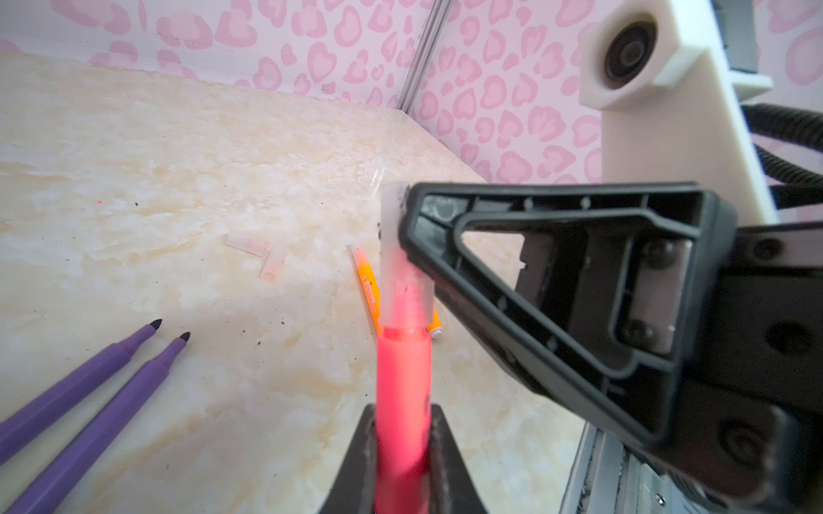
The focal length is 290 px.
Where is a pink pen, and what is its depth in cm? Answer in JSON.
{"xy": [404, 341], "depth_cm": 7.0}
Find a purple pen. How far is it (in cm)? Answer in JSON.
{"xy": [90, 375], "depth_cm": 16.7}
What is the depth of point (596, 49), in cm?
11.9
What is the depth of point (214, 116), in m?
0.422
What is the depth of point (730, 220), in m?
0.077
